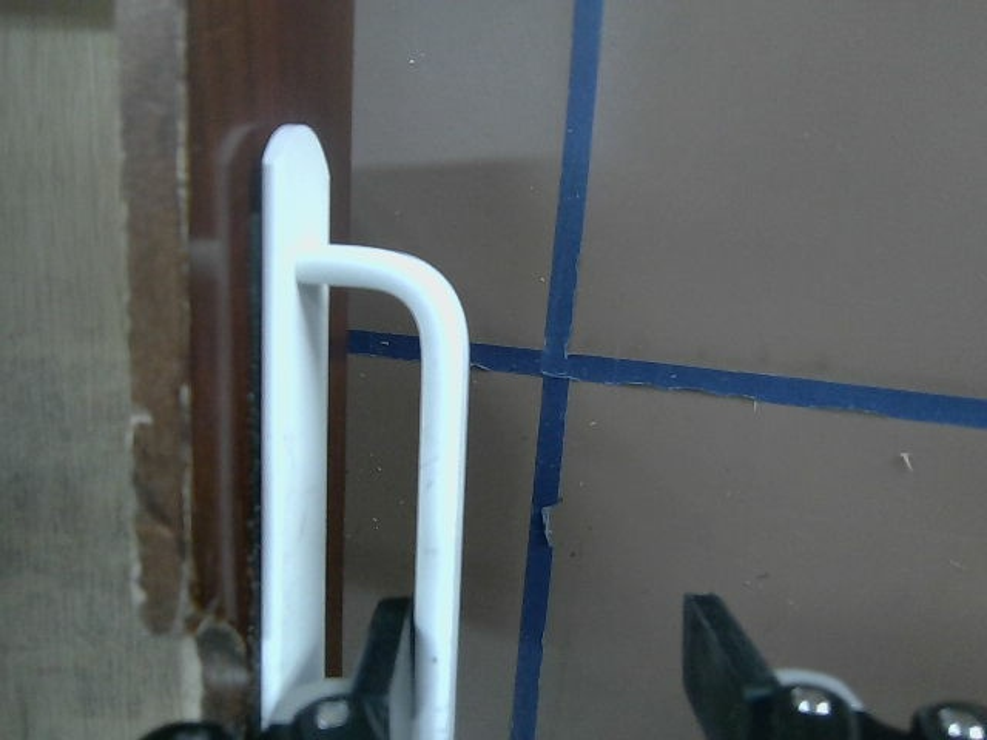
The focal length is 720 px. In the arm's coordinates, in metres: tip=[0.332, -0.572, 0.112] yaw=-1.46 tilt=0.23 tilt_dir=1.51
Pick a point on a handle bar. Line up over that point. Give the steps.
Handle bar: pixel (443, 463)
Where the gripper would land: (598, 506)
Offset right in the picture ≈ -0.015 m
Offset up in the picture ≈ 0.043 m
Picture right, in the arm's axes = (cos(yaw), sin(yaw)) = (cos(-1.46), sin(-1.46)) = (0.111, -0.994)
Picture up, in the arm's axes = (-sin(yaw), cos(yaw)) = (0.994, 0.111)
Move = offset right × picture right + offset up × picture up = -0.015 × (0.111, -0.994) + 0.043 × (0.994, 0.111) = (0.041, 0.020) m
New position = tip + move = (0.332, -0.572) + (0.041, 0.020) = (0.373, -0.552) m
Length of the move = √(0.041² + 0.020²) = 0.046 m
Lined up before the move (within 0.02 m)? 0.046 ≥ 0.02, so no
